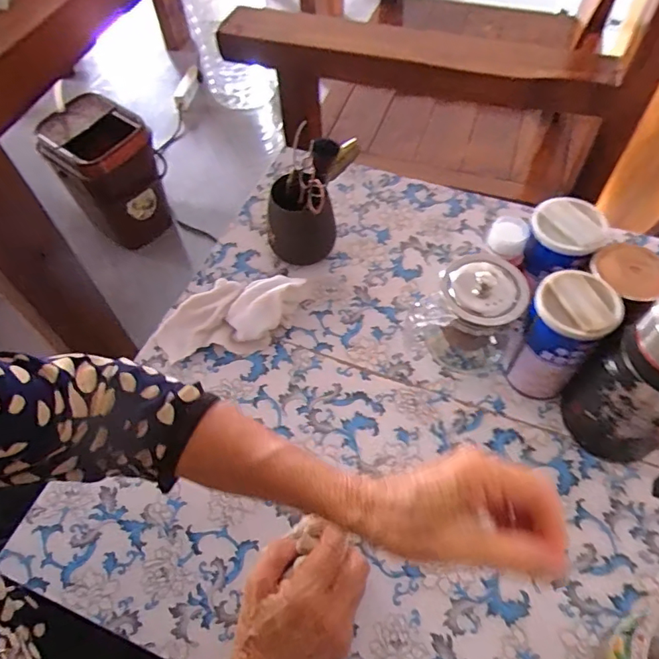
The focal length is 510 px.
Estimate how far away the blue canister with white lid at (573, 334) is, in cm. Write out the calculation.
Endpoints: (601, 279), (508, 383)
Real span ≈ 12.7 cm
Span in the image = √((601 − 508)² + (383 − 279)²) = 140 px
Depth = focal length × real span / span in the image = 510 × 12.7 / 140 = 46.3 cm
